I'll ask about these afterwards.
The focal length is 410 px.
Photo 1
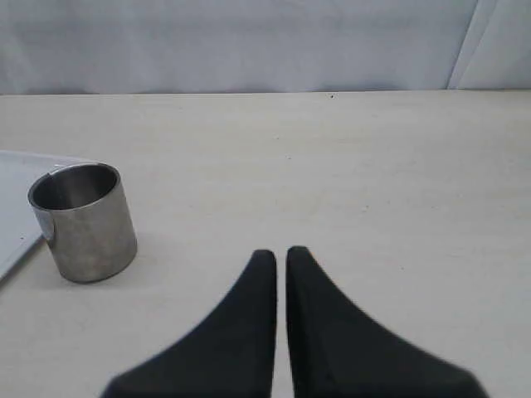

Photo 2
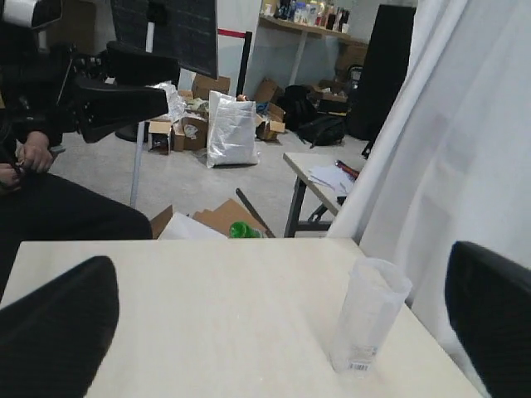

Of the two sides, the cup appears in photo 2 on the right.
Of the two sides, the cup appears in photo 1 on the left.
